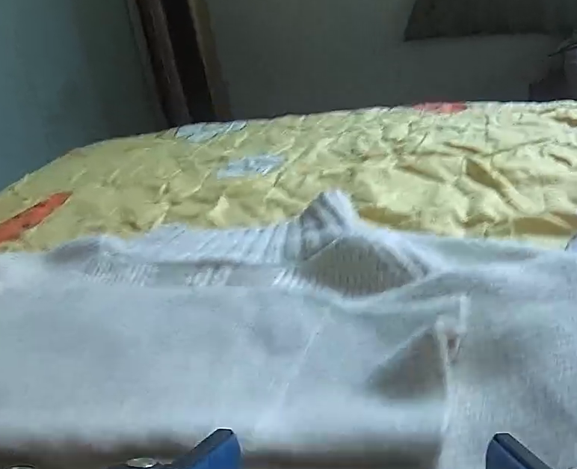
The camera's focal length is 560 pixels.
what depth is the spot at pixel <81, 259> at
A) 1.524 meters
B) 0.614 meters
C) 0.967 meters
D) 0.390 meters
D

Tell me: the spot at pixel <339, 54> or the spot at pixel <433, 242>, which is nearer the camera?
A) the spot at pixel <433, 242>
B) the spot at pixel <339, 54>
A

Can you tell how far the spot at pixel <116, 152> is from the camera?
A) 1.613 meters
B) 0.760 meters
B

Under 0.4 meters from the camera, the spot at pixel <288, 301>?
A) No
B) Yes
B

is the camera less than 0.25 meters away from the spot at pixel <564, 389>
A) No
B) Yes
B

For this image, determine the depth of the spot at pixel <268, 54>.
A) 0.875 meters
B) 2.498 meters
C) 4.221 meters
D) 1.478 meters
D

